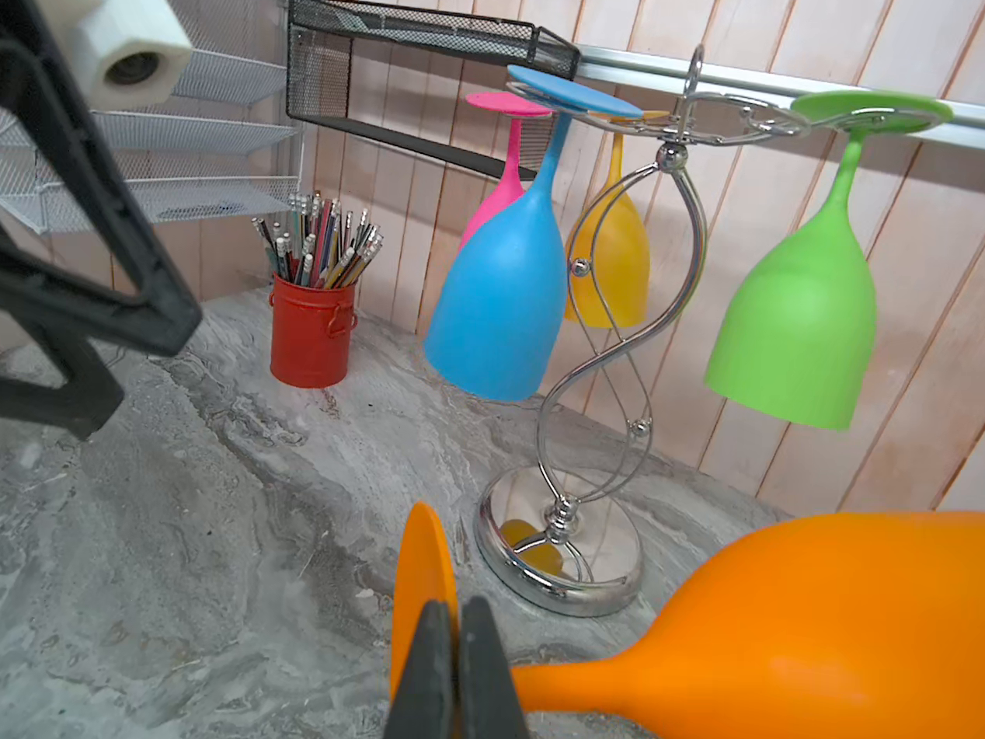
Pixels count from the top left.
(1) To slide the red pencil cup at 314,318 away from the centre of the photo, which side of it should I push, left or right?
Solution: Right
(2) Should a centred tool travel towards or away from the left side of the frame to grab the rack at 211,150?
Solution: Towards
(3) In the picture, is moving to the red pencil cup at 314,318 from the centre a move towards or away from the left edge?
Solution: Towards
